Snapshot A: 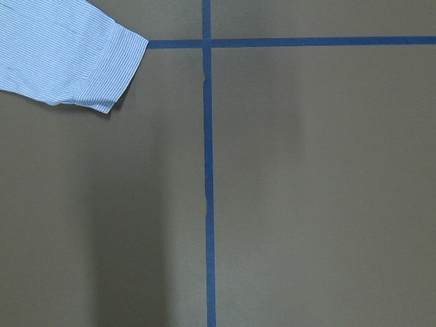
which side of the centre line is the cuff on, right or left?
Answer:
left
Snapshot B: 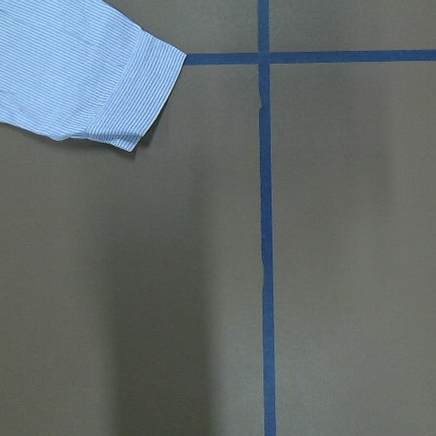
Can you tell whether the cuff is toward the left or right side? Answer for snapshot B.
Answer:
left
